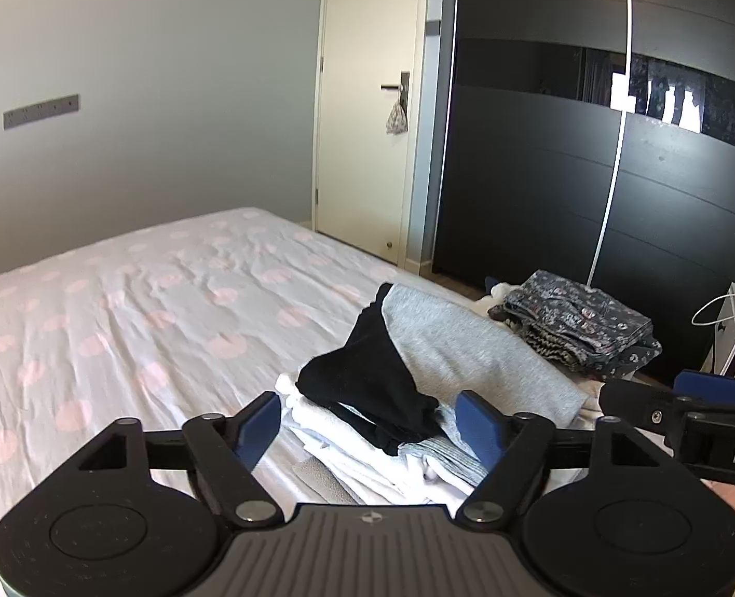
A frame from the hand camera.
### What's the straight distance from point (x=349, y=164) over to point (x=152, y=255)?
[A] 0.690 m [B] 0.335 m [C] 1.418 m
C

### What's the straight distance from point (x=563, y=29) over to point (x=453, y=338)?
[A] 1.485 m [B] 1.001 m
A

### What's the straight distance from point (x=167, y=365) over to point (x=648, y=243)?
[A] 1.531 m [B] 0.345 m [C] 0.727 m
A

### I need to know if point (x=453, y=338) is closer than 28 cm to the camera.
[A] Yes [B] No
B

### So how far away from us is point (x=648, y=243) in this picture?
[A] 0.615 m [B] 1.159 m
B

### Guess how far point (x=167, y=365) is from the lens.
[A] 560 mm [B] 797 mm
A

